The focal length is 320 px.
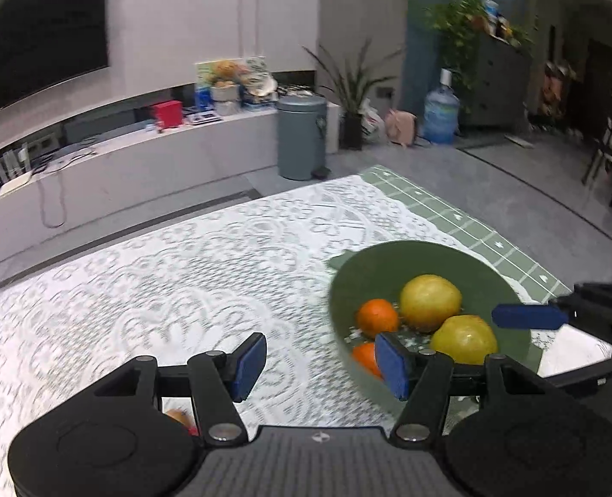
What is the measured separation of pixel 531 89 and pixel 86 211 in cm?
473.5

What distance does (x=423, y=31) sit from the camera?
194.0 centimetres

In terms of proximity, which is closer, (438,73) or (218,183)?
(218,183)

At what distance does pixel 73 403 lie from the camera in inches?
2.24

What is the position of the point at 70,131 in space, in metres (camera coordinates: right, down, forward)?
(-1.239, -0.626, 1.263)

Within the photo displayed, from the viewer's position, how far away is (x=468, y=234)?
0.499 m

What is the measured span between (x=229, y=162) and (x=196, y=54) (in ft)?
2.104

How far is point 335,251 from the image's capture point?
460mm

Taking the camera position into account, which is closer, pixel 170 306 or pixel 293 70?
pixel 170 306

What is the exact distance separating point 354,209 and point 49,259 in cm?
136.7

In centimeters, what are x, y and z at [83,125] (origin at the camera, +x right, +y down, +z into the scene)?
(-117.3, -65.7, 129.0)

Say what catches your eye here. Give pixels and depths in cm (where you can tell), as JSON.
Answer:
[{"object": "oranges", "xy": [377, 317], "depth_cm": 30.8}, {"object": "water jug", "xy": [441, 114]}, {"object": "bowl", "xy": [375, 272], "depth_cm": 33.7}, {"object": "green checked cloth", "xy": [469, 225], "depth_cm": 52.4}]

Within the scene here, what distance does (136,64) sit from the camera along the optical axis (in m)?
1.246

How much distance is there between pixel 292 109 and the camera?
1389 millimetres

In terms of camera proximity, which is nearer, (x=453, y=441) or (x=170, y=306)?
(x=453, y=441)

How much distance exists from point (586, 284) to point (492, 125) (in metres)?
3.340

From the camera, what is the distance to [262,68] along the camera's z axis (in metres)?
1.577

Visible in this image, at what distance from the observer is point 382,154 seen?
193.5cm
